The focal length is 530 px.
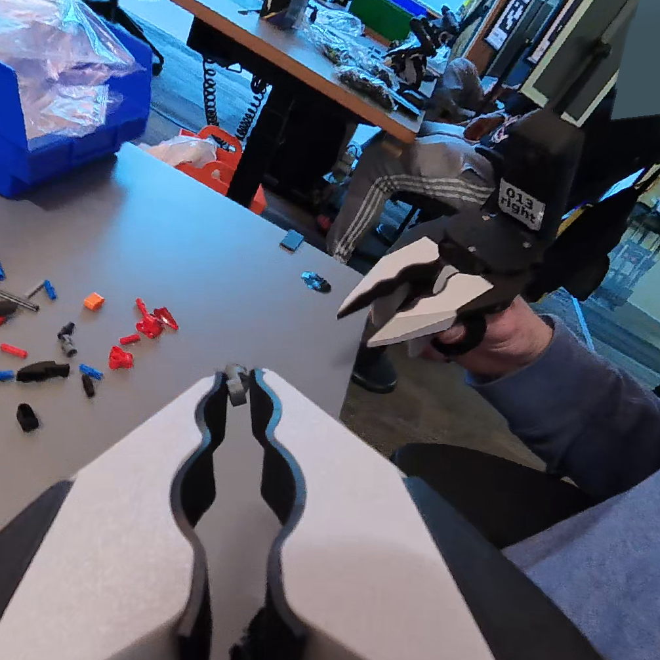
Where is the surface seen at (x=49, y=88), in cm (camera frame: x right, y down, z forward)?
(-24.1, -19.9, 46.1)

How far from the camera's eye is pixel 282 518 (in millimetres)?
102

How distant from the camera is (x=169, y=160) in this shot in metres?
1.772

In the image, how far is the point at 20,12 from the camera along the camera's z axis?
0.432m

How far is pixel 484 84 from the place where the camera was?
3.286m

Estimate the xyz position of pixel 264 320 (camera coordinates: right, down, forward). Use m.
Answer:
(-0.062, -0.004, 0.479)

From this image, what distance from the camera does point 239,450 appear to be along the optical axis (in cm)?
34.2

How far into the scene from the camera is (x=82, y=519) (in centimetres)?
7.6

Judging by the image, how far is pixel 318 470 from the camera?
94 millimetres

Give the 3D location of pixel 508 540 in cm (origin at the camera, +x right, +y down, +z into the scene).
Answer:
(12.9, 15.9, 39.5)

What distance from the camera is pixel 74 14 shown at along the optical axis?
486 mm

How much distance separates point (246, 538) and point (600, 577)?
186 millimetres

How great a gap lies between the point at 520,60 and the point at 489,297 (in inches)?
105.28

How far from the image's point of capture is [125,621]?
0.060 metres
